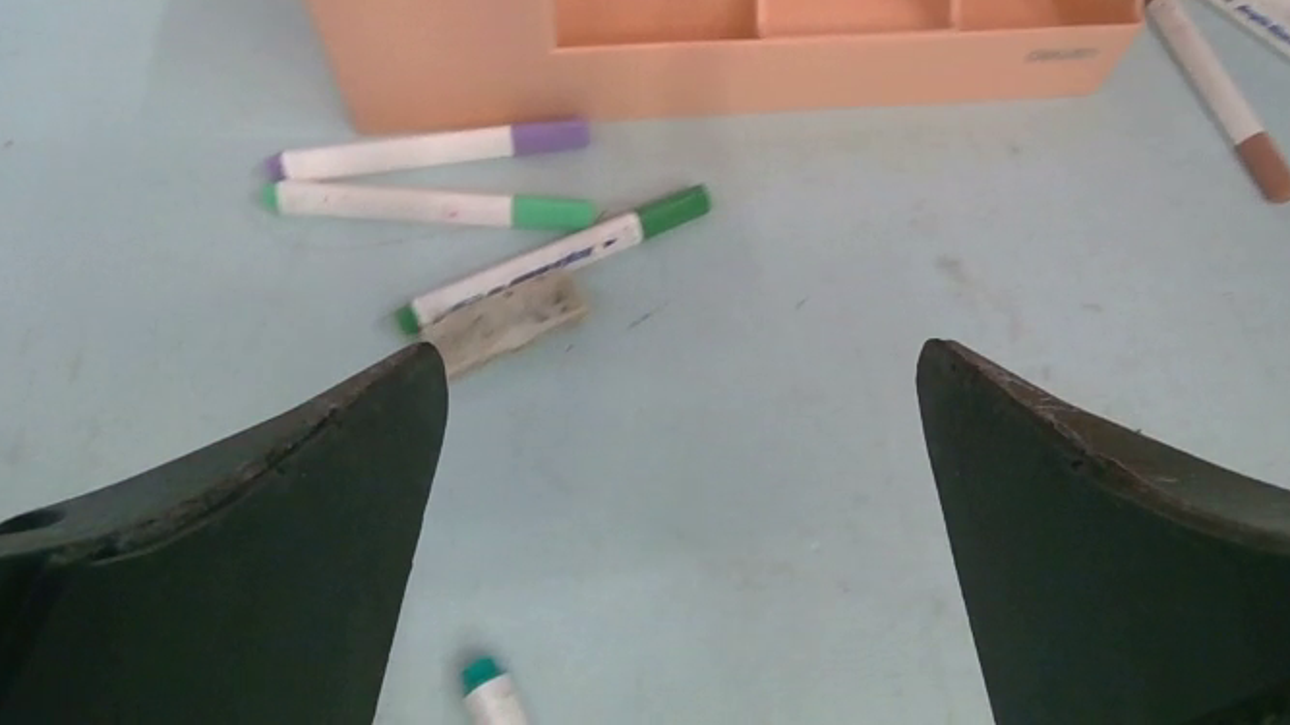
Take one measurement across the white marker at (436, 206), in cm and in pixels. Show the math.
True size ≈ 12.2 cm
Edges: (263, 195), (593, 217)
Size in pixels = √((593 − 263)² + (217 − 195)²) = 331 px
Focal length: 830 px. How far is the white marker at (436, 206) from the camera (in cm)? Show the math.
Depth = focal length × true size / size in pixels = 830 × 12.2 / 331 = 30.6 cm
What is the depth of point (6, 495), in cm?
25.5
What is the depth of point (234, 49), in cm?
35.1
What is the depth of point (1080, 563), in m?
0.09
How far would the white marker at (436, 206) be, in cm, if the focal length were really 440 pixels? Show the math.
Depth = focal length × true size / size in pixels = 440 × 12.2 / 331 = 16.2 cm
